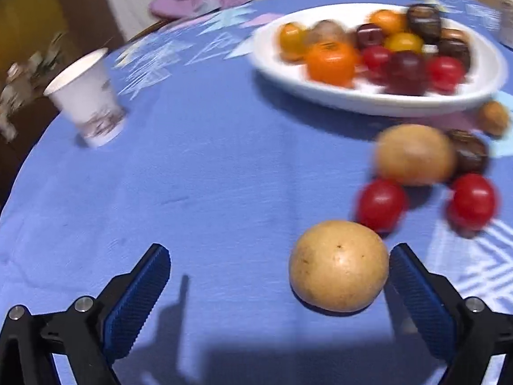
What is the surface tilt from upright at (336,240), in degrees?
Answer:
85
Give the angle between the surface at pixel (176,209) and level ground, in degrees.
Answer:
0
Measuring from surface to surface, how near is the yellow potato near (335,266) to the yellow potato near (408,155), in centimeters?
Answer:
3.3
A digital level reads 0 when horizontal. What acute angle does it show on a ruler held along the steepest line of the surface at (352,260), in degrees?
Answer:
19
